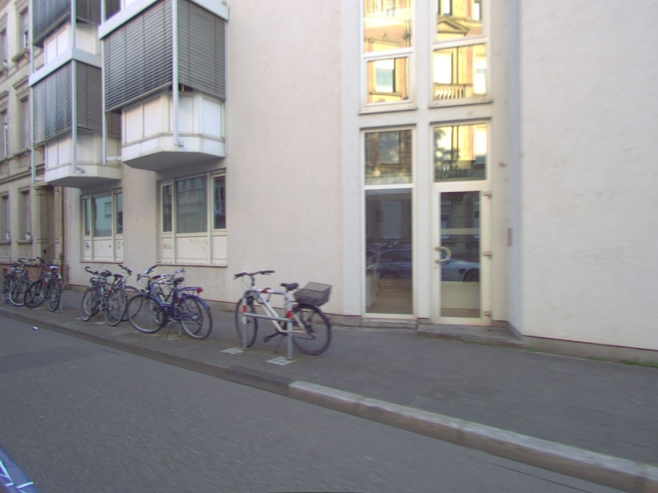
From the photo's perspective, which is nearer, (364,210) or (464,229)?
(364,210)

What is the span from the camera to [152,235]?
34.9 feet

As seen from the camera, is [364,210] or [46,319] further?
[46,319]

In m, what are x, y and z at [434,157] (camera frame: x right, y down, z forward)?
(1.74, -1.42, 6.81)

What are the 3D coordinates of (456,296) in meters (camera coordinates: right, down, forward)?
(2.46, 0.93, 7.99)

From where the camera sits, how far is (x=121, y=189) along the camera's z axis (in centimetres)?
1171

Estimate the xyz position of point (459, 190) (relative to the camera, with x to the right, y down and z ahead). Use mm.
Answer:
(2120, -890, 6696)

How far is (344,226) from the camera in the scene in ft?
23.3

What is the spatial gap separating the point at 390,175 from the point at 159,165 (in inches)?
226

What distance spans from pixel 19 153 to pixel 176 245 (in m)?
11.5

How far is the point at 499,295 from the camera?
6.54m

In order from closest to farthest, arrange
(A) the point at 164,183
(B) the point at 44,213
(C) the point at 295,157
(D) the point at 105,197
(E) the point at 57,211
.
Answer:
(C) the point at 295,157
(A) the point at 164,183
(D) the point at 105,197
(E) the point at 57,211
(B) the point at 44,213

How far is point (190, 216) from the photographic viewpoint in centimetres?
991

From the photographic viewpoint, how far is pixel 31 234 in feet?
51.2

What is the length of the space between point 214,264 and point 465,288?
5400 millimetres

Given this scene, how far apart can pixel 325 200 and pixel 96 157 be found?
7511 mm

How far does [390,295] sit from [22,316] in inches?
325

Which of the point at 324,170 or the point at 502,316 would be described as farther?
the point at 324,170

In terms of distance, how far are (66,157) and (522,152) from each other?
11319mm

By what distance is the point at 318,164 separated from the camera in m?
7.39

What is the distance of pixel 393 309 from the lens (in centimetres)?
908

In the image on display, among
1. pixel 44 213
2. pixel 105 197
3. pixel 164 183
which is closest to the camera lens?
pixel 164 183

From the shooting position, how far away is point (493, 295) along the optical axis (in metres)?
6.62
